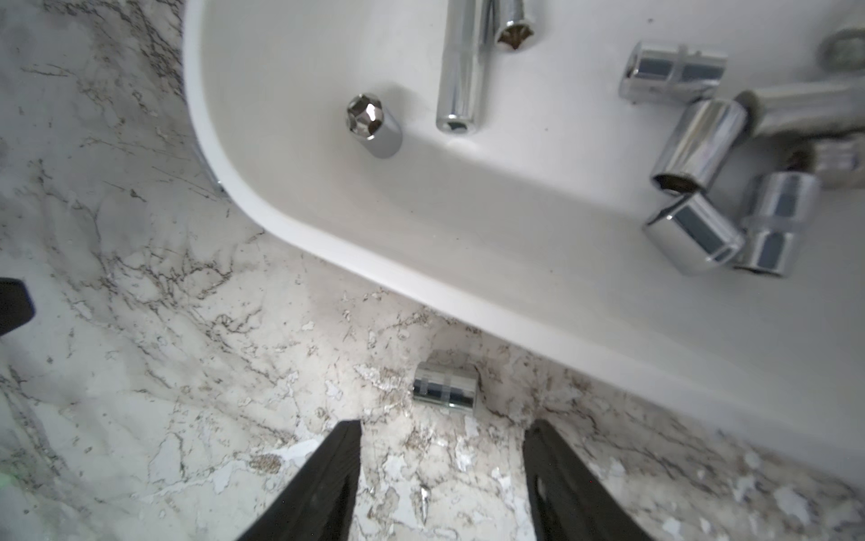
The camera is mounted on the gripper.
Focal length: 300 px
[request] Longest side of the short chrome socket — how long?
[A] 1.3 cm [B] 0.7 cm [C] 2.5 cm [D] 4.8 cm
[reply] [C] 2.5 cm
[request] Which of the two, the storage box or the desktop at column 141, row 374, is further from the camera?
[A] the desktop [B] the storage box
[reply] [A] the desktop
